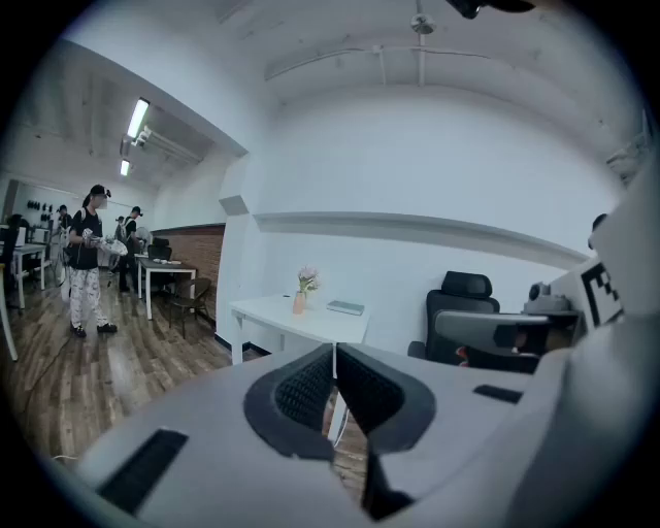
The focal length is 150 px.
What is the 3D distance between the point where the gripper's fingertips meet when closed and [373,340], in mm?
1219

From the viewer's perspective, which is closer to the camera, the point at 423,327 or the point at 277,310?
the point at 277,310

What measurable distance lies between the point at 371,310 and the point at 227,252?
1.563m

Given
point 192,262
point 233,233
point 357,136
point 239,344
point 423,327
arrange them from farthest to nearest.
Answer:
1. point 192,262
2. point 233,233
3. point 357,136
4. point 423,327
5. point 239,344

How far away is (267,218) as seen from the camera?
5.042 feet

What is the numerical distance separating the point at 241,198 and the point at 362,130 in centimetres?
129.2

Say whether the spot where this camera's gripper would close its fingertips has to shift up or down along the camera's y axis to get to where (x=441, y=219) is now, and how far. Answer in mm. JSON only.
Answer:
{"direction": "up", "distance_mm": 361}

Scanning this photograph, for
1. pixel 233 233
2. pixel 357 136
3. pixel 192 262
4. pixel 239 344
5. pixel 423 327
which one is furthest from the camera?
pixel 192 262

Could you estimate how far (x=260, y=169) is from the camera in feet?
4.748

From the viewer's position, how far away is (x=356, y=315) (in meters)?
1.024

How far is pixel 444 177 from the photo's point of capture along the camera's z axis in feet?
2.977

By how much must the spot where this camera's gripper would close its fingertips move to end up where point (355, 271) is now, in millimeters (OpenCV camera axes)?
(183, 12, 1122)

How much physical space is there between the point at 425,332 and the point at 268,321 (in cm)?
109.2

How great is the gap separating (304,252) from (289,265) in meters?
0.203

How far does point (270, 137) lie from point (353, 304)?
208.0cm

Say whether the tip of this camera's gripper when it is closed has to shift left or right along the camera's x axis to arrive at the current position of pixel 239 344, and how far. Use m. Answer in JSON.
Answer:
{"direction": "left", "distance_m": 0.618}

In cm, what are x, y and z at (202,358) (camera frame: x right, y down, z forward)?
(-126.2, 93.1, 112.2)

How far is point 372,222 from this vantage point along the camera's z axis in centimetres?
121.6

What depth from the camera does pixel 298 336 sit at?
671mm

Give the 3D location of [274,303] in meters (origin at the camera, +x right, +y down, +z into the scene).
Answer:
(-0.399, 0.283, 1.041)

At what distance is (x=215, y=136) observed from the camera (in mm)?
1033

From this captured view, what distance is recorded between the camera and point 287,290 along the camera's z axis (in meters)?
1.424

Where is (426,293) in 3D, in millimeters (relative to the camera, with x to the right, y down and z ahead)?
(707, 223, 1044)

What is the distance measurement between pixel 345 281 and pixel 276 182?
115.9 cm

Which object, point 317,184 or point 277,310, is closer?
point 277,310

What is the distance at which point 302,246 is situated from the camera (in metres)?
1.406

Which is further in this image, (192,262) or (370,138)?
(192,262)
